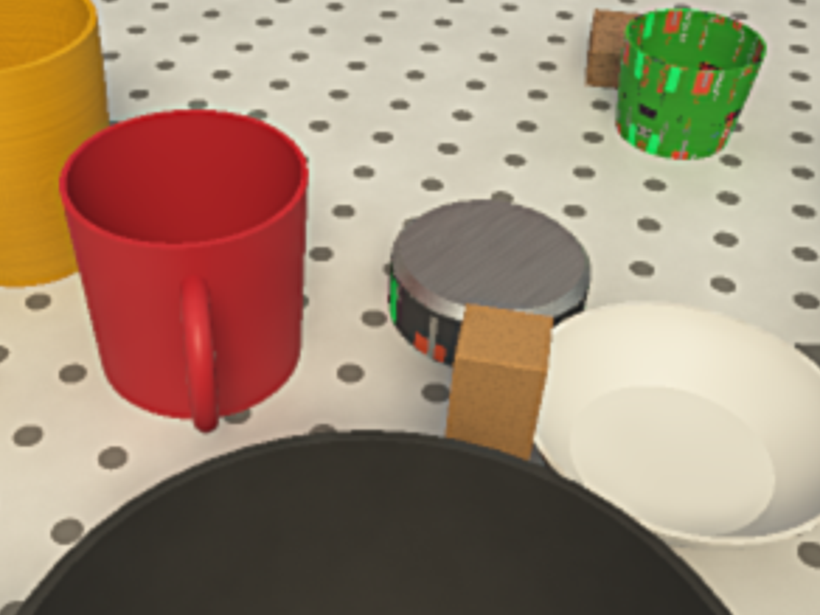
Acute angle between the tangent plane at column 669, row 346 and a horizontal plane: 50 degrees
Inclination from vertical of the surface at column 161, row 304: 2 degrees
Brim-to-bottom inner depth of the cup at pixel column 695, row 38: 5 cm
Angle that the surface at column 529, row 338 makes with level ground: 0 degrees
